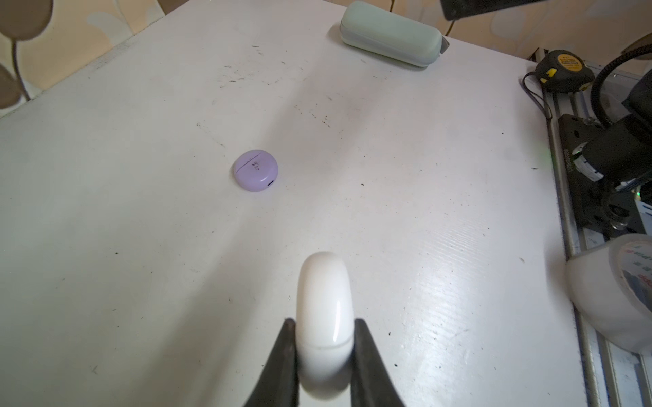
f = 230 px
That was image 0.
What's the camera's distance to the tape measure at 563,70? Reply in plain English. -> Around 38.4 cm.
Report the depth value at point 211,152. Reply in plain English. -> Around 29.0 cm.
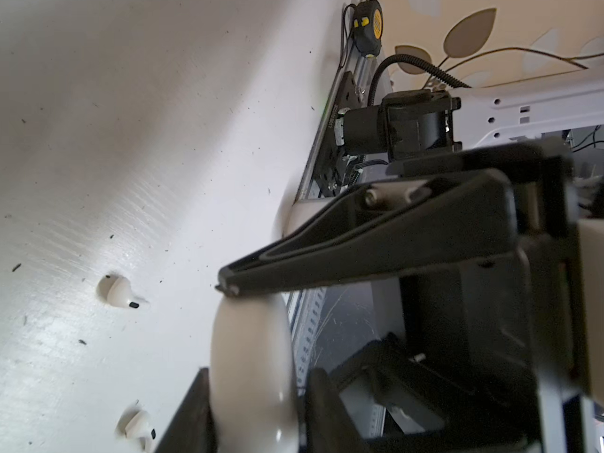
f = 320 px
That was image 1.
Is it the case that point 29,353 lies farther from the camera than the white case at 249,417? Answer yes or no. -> Yes.
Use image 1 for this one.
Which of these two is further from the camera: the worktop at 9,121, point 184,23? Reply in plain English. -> The farther one is point 184,23.
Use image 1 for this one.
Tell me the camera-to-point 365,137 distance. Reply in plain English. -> Its depth is about 43.1 cm.
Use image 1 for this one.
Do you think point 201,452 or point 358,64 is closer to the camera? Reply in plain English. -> Point 201,452, I think.
